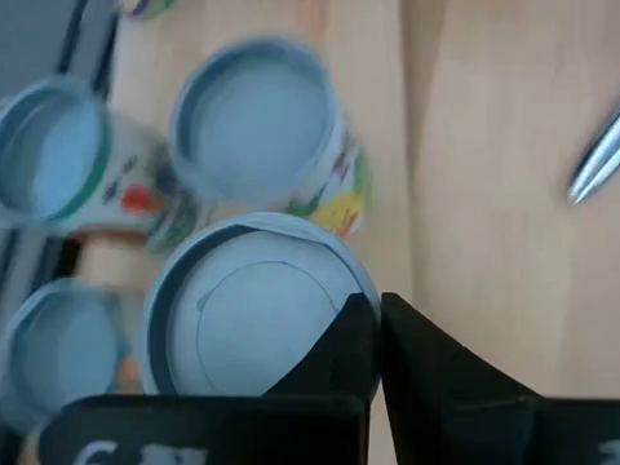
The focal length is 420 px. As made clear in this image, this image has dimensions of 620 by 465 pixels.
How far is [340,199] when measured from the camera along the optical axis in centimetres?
17.5

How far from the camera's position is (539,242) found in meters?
0.225

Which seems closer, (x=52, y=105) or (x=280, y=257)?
(x=280, y=257)

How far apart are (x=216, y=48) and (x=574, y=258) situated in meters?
0.249

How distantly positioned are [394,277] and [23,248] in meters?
1.566

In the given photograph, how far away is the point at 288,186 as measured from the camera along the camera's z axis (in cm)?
14.5

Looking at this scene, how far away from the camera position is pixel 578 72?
0.781 ft

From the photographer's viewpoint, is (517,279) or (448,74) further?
(448,74)

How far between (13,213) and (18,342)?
6.2 centimetres

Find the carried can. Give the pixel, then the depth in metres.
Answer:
[255,304], 0.114 metres

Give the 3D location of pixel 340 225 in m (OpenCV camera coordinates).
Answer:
(0.014, -0.003, 0.194)

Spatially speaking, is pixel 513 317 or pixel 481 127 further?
pixel 481 127

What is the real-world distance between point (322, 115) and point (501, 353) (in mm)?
163

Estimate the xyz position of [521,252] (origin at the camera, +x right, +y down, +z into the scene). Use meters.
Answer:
(0.119, 0.011, 0.227)

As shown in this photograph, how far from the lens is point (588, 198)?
22.1 cm

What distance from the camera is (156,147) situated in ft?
0.675

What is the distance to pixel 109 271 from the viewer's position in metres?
0.264

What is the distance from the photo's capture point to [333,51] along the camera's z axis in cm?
24.2
